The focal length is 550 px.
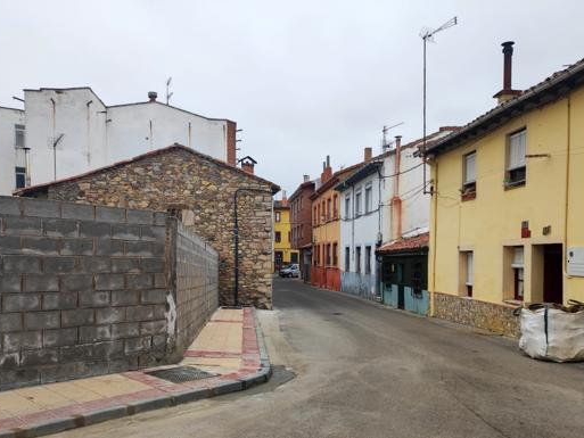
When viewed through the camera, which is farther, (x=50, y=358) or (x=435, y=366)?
(x=435, y=366)

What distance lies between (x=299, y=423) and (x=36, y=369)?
136 inches

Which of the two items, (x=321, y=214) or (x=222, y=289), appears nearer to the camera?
(x=222, y=289)

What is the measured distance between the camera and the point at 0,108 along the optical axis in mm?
32400

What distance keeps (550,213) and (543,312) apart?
246 centimetres

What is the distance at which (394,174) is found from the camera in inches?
1008

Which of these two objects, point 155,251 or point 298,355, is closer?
point 155,251

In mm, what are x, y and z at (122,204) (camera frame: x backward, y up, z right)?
(-18729, 499, -5735)

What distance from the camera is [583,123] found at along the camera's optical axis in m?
10.4

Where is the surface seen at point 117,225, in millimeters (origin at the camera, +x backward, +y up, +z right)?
(-7905, -98, -2485)

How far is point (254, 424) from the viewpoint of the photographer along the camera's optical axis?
18.7ft

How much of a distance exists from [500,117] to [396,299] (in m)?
10.7

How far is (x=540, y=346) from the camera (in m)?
9.80

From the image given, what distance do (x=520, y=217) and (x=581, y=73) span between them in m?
3.57

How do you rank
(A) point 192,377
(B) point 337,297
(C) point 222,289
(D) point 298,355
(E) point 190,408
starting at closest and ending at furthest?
(E) point 190,408 → (A) point 192,377 → (D) point 298,355 → (C) point 222,289 → (B) point 337,297

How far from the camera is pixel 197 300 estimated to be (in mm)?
11999

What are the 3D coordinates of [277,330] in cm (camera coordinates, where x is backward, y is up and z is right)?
(-1431, -290, -38)

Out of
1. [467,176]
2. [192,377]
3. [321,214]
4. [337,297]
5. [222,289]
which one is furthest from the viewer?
[321,214]

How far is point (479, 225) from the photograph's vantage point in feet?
48.0

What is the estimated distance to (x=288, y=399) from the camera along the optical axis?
6.85m

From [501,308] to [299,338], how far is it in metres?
4.96

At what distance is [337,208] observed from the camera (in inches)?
1408

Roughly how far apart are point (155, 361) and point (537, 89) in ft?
29.9
